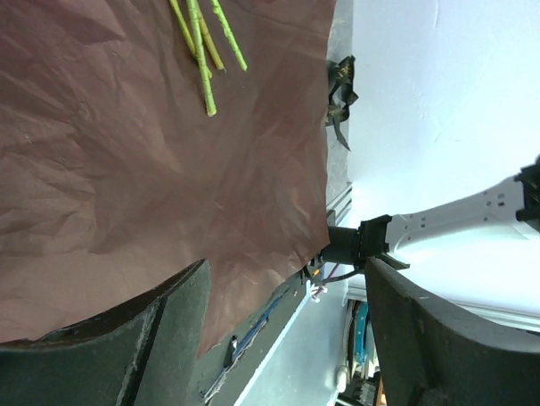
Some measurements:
Question: Which way is the maroon wrapping, left or right of the gripper jaws?
Answer: left

Question: How much more forward travel do the fingers need to be level with the maroon wrapping in cm? A rough figure will do. Number only.
Answer: 6

